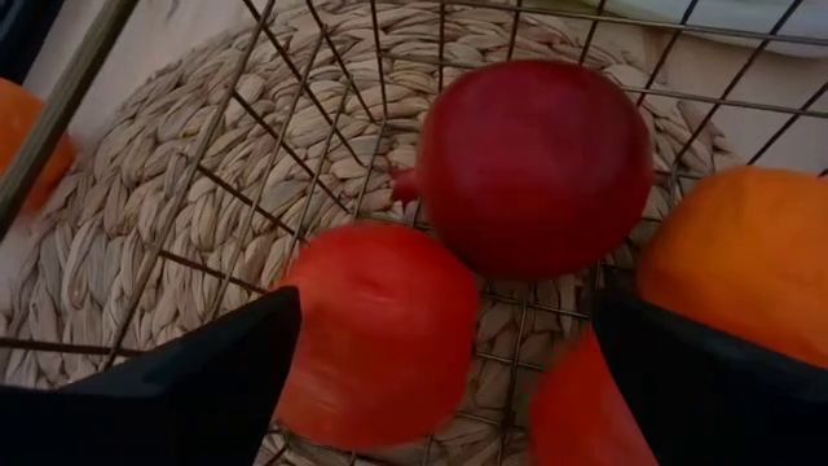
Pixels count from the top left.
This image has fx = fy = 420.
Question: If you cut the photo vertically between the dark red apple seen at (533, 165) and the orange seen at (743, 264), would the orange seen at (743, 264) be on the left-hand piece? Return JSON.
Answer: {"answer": "no"}

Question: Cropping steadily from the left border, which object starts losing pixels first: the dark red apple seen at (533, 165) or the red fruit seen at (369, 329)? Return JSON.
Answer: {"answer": "the red fruit"}

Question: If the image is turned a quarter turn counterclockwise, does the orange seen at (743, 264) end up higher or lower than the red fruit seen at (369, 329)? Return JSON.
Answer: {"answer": "higher"}

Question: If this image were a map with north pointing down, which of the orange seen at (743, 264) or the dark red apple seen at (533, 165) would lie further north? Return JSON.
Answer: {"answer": "the orange"}

